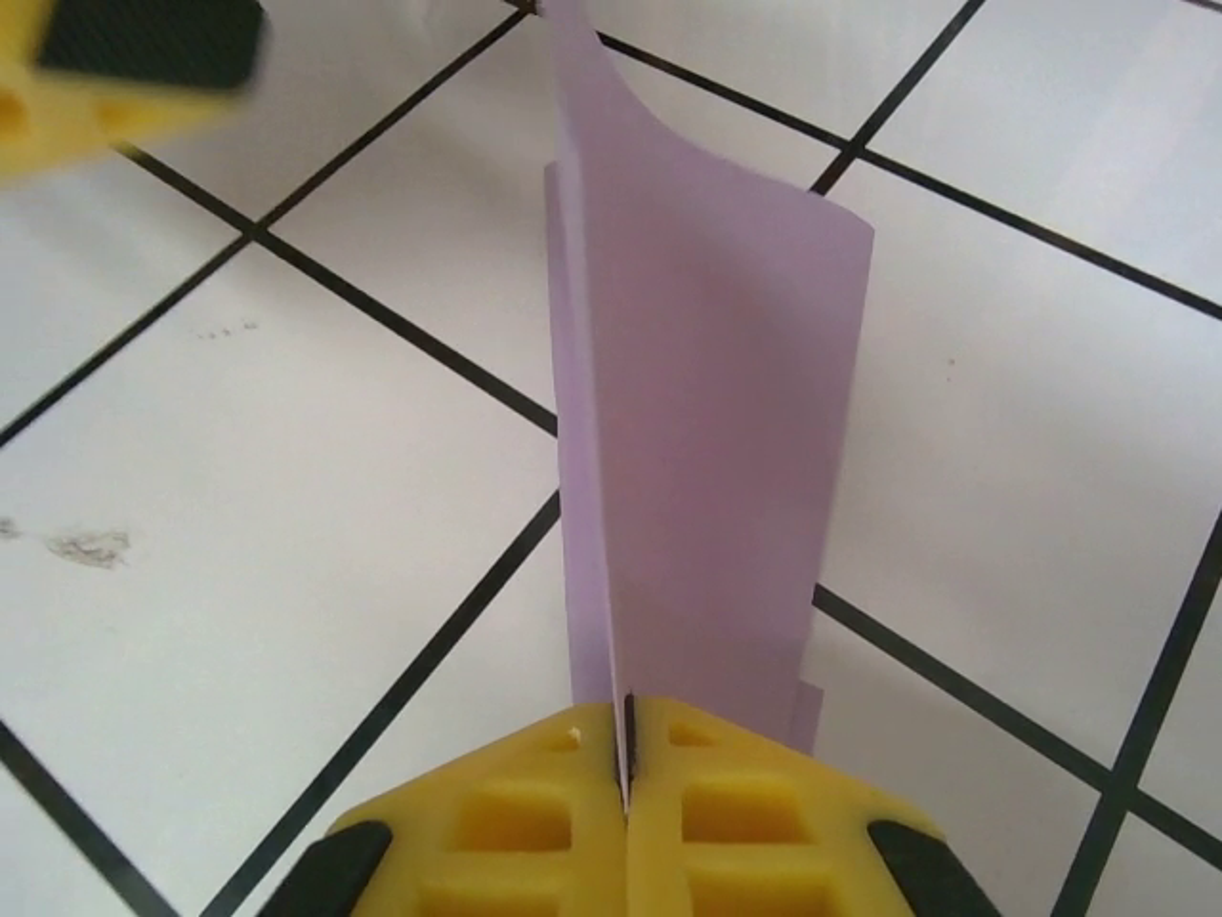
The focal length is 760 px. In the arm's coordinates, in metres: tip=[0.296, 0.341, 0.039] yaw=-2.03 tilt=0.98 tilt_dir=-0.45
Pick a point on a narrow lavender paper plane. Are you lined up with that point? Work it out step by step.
Narrow lavender paper plane: at (707, 421)
Going straight down, the gripper lands at: (631, 776)
Gap right in the image ≈ 0.016 m
Gap up in the image ≈ 0.063 m
Image right, in the arm's axes = (cos(yaw), sin(yaw)) = (cos(-2.03), sin(-2.03)) = (-0.443, -0.896)
Image up, in the arm's axes = (-sin(yaw), cos(yaw)) = (0.896, -0.443)
Move = gap right × image right + gap up × image up = 0.016 × (-0.443, -0.896) + 0.063 × (0.896, -0.443) = (0.049, -0.042) m
New position = tip + move = (0.296, 0.341) + (0.049, -0.042) = (0.345, 0.299) m
Length of the move = √(0.049² + (-0.042)²) = 0.065 m
Lined up (within 0.02 m)? 0.065 ≥ 0.02, so no
